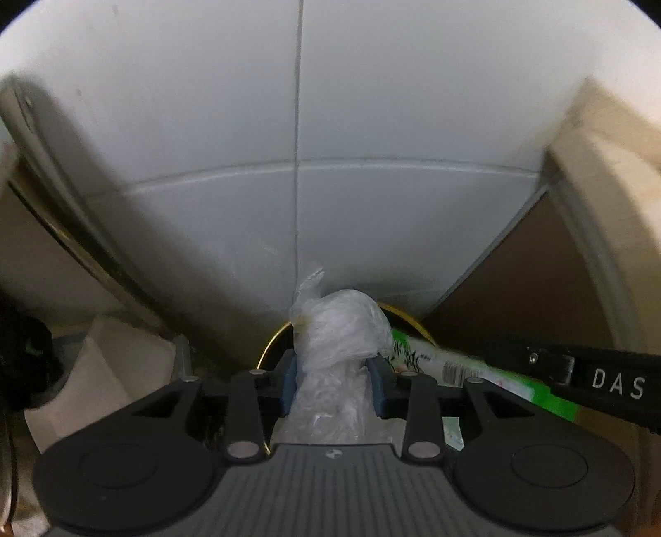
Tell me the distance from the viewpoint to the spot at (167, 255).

About 24.8 centimetres

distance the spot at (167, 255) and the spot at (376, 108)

About 21.1 centimetres

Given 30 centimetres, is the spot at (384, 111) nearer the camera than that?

Yes

